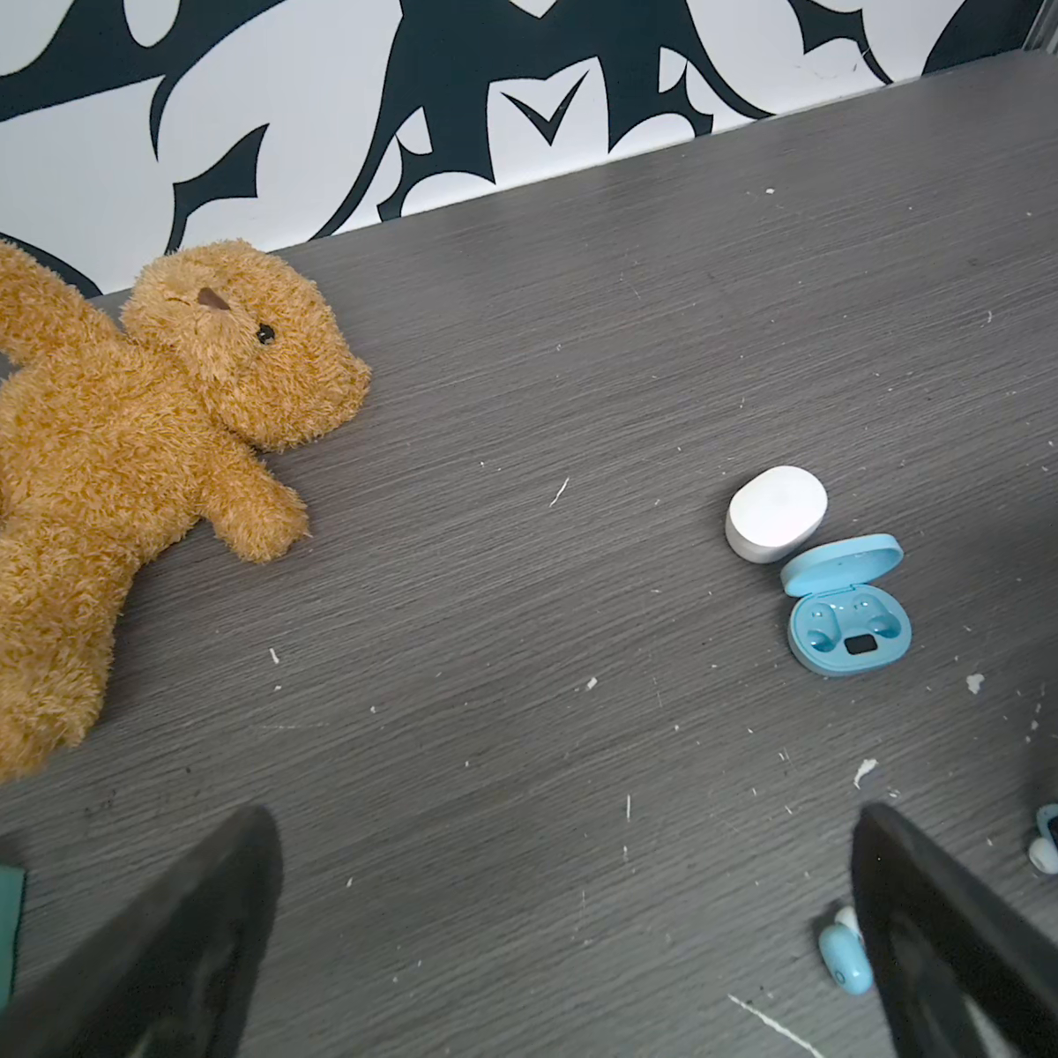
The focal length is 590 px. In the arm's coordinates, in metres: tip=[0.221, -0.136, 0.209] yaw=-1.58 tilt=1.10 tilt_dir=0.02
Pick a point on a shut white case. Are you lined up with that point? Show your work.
Shut white case: pixel (777, 512)
Spot straight below the gripper: (584, 925)
Gap right in the picture ≈ 0.115 m
Gap up in the picture ≈ 0.176 m
Picture right, in the arm's axes = (cos(yaw), sin(yaw)) = (cos(-1.58), sin(-1.58)) = (-0.009, -1.000)
Picture up, in the arm's axes = (-sin(yaw), cos(yaw)) = (1.000, -0.009)
Move = gap right * picture right + gap up * picture up = 0.115 * (-0.009, -1.000) + 0.176 * (1.000, -0.009) = (0.175, -0.117) m
Goal = tip + move = (0.221, -0.136) + (0.175, -0.117) = (0.396, -0.253) m
Distance to move = sqrt(0.175^2 + (-0.117)^2) = 0.211 m
Lined up (within 0.02 m)? 0.211 >= 0.02, so no
